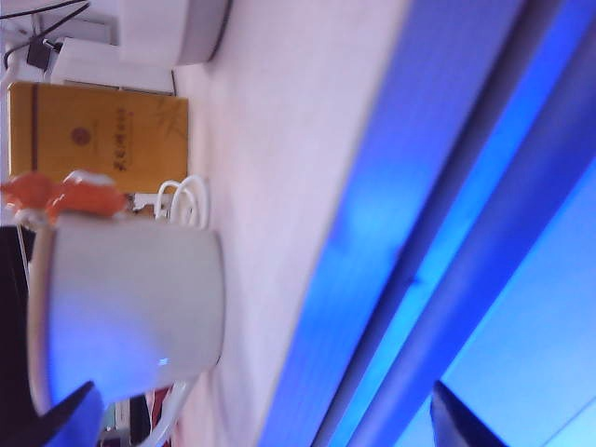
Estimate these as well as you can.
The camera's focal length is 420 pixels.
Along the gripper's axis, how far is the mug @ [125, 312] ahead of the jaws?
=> 0.074 meters
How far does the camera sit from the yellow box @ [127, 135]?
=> 0.352 meters
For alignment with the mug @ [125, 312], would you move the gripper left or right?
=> Left
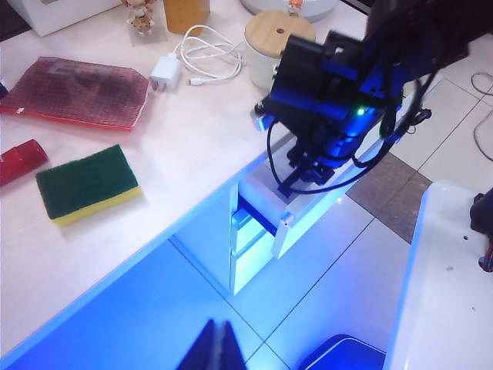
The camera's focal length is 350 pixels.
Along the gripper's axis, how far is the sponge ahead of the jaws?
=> 0.294 meters
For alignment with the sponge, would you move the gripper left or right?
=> Left
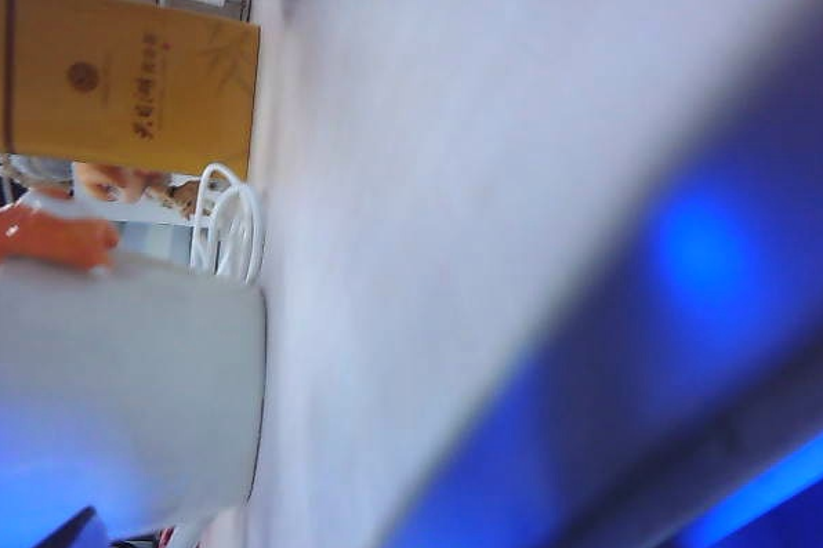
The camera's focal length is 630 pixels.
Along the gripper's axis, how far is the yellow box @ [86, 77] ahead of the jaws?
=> 0.246 meters
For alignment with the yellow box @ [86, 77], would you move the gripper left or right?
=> Left
